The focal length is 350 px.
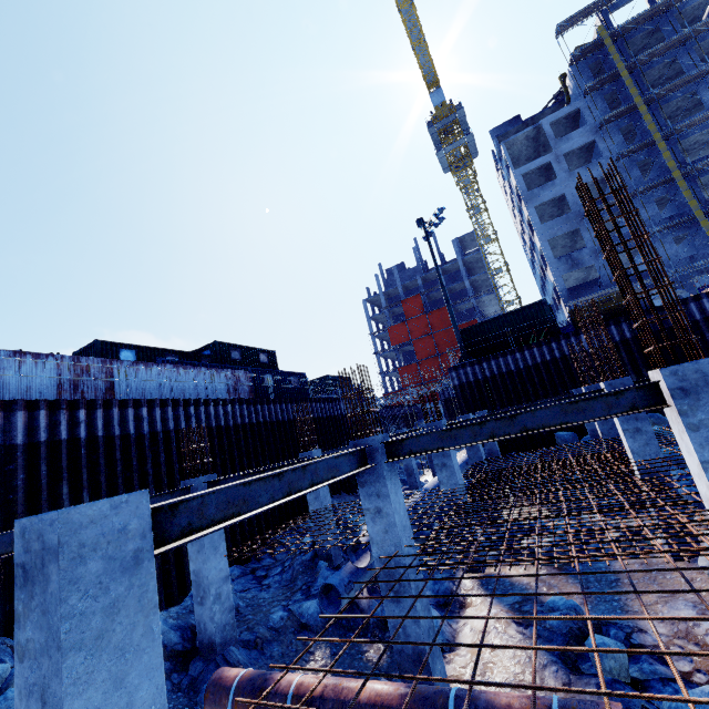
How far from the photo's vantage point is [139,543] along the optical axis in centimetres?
264

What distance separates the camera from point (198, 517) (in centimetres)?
341

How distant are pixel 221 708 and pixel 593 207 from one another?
1042 cm

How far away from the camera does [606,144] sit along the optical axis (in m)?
34.2

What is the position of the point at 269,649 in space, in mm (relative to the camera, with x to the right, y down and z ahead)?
(-2124, 7398, 8883)

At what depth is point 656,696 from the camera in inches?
89.0

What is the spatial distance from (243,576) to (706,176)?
45660 mm

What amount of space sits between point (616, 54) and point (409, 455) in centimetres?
4567

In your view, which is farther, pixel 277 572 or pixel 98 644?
pixel 277 572

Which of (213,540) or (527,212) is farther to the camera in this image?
(527,212)

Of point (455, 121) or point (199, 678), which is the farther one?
point (455, 121)

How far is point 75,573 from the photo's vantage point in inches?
89.4

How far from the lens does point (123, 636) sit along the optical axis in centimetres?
238

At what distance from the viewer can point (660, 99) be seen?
3262 centimetres

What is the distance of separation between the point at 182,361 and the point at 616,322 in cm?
2340

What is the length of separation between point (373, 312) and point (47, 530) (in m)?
74.1

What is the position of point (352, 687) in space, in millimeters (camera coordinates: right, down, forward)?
(-25, 5102, 5434)

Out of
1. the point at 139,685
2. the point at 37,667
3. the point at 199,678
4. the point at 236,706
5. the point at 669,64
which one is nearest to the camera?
the point at 37,667

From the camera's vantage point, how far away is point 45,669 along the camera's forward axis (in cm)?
215

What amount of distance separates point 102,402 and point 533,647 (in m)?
13.4

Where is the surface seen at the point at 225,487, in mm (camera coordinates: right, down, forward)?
(-1308, 1353, 3594)

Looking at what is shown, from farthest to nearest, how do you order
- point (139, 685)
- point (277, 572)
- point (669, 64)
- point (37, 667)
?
1. point (669, 64)
2. point (277, 572)
3. point (139, 685)
4. point (37, 667)

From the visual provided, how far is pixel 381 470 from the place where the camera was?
656 cm
